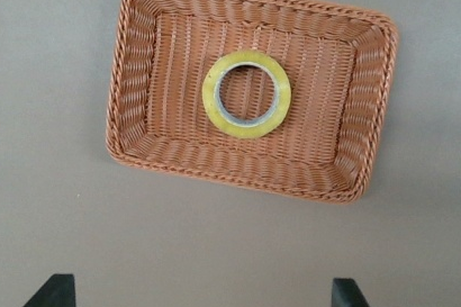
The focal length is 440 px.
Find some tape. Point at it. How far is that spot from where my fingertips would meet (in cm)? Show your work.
Where the fingertips would meet: pixel (204, 302), depth: about 16.4 cm
Tape: pixel (240, 127), depth: about 56.7 cm
Forward = object depth - fingertip depth = 56.7 - 16.4 = 40.3 cm
Right of the fingertips: about 2.1 cm
Down from the fingertips: about -7.5 cm
Distance = sqrt(forward^2 + right^2 + down^2) = sqrt(40.3^2 + 2.1^2 + (-7.5)^2) = 41.0 cm
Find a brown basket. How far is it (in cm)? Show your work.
Pixel: (179, 23)
Opposite edges: (113, 63), (383, 112)
Span in pixels = sqrt((383 - 113)^2 + (112 - 63)^2) = 274 px
Actual span: about 34.3 cm
Distance = focal length * actual span / span in pixels = 440 * 34.3 / 274 = 55.1 cm
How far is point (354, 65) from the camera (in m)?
0.589
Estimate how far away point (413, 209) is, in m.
0.624
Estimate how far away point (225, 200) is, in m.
0.635
